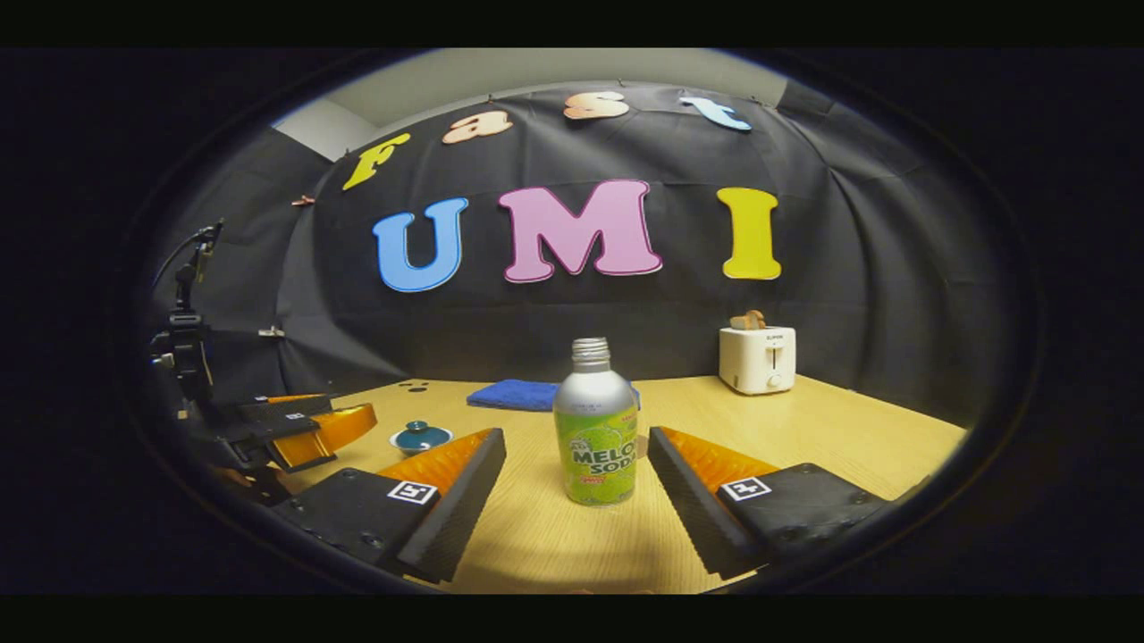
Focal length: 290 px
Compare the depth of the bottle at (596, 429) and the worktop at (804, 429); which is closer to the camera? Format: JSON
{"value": "bottle"}

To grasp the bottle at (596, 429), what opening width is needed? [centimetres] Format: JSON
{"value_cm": 6.3}

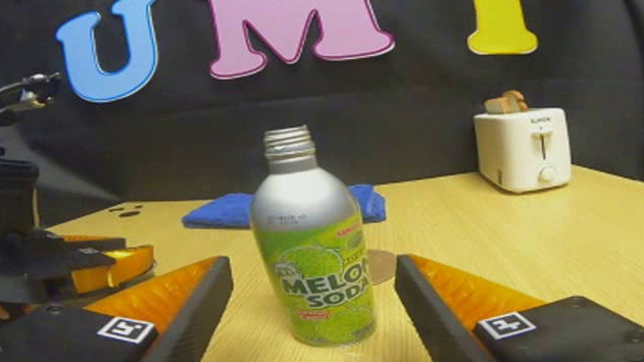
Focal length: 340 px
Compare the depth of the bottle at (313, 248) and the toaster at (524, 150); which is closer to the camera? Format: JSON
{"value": "bottle"}

